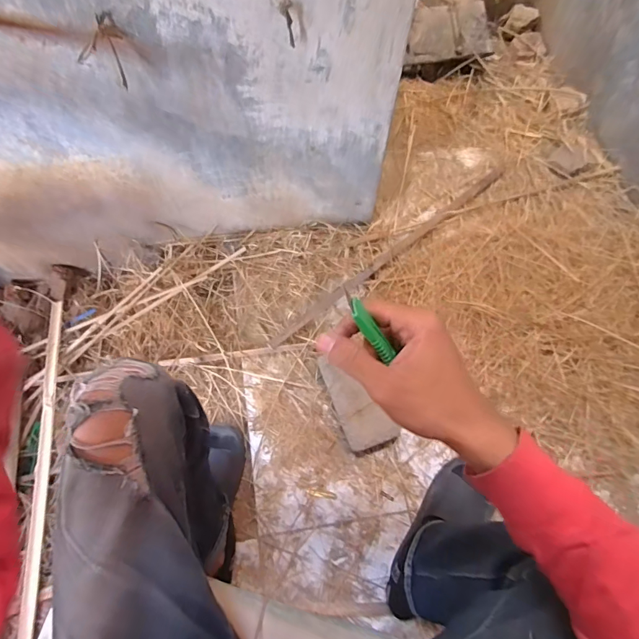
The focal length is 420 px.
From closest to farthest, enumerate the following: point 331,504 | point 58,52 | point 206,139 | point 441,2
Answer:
point 58,52 → point 206,139 → point 331,504 → point 441,2

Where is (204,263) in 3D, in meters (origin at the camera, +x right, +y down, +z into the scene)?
(-0.276, -0.135, 0.995)

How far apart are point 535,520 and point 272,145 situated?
28.44 inches

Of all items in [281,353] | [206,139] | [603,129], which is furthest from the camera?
[603,129]

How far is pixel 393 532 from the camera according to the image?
0.81 metres

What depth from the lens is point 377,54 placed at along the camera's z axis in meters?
0.66

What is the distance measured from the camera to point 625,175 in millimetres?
1150

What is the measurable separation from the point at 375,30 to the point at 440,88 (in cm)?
75.0

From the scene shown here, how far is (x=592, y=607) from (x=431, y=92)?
1332 millimetres

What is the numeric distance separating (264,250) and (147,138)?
368mm

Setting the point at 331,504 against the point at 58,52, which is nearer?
the point at 58,52

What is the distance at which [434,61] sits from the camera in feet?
4.14

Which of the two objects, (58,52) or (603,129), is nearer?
(58,52)

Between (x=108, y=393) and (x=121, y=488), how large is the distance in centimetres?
9.3

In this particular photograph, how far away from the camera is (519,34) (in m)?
1.35

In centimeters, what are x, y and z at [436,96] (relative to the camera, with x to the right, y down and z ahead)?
(34.7, -66.7, 125.7)

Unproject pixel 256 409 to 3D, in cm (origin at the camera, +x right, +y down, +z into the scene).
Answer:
(-13.7, 19.3, 89.5)

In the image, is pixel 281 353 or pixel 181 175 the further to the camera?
pixel 281 353

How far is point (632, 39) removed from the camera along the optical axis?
1066 mm

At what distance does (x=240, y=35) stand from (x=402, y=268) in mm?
598

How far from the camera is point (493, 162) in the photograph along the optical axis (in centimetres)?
116.9

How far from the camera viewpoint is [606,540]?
0.871ft

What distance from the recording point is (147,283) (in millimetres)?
961
